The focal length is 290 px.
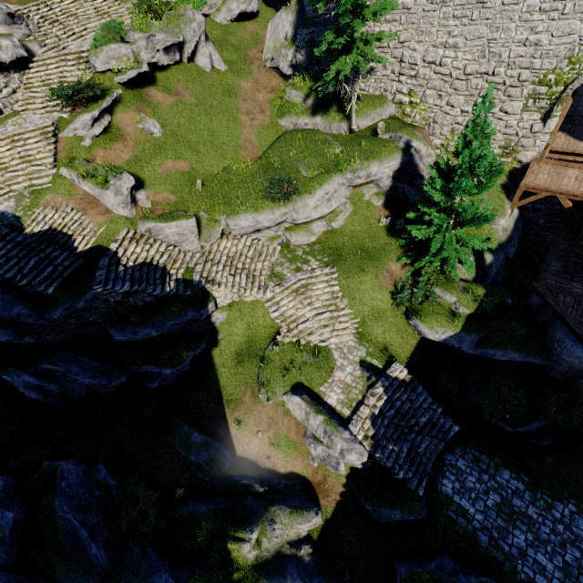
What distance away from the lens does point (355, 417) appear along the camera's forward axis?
42.0 ft

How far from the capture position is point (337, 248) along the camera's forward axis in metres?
16.3

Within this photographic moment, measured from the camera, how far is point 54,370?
42.8ft

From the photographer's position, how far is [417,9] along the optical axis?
14.8m

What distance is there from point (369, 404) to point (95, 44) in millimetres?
23149

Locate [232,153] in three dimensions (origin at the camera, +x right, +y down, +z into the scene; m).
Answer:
(-3.71, -8.71, 18.41)

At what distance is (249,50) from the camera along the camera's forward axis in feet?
70.1

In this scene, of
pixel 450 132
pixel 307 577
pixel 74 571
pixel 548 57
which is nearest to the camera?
pixel 74 571

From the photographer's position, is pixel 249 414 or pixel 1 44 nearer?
pixel 249 414

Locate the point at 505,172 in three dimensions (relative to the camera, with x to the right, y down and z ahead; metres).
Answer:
(12.26, -6.82, 16.73)

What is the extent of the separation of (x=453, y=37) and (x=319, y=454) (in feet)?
69.7

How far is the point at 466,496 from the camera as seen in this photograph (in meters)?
12.2

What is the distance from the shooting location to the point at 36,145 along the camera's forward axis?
49.5ft

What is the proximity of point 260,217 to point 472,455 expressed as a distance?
15.3 m

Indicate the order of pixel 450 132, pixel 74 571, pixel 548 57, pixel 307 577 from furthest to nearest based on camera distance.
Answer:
1. pixel 450 132
2. pixel 548 57
3. pixel 307 577
4. pixel 74 571

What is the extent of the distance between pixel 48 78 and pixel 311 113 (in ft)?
50.5

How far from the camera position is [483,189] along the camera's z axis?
38.3 ft

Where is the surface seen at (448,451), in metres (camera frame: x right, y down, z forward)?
(7.13, 7.26, 13.23)

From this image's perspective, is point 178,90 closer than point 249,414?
No

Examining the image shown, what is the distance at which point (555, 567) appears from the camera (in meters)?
10.9

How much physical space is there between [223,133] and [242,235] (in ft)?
23.3

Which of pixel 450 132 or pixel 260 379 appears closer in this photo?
pixel 260 379

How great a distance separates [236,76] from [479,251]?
19219 mm
